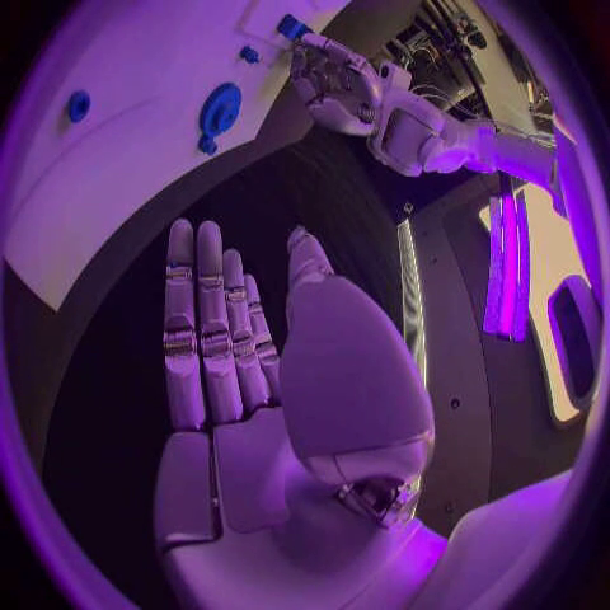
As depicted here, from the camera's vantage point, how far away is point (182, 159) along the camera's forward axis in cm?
15.9

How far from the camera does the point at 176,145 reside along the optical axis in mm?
132

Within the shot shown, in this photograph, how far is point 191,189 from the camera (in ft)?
0.797

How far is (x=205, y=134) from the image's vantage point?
0.504ft

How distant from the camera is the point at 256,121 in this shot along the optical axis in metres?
0.241

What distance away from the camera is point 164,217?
8.48 inches
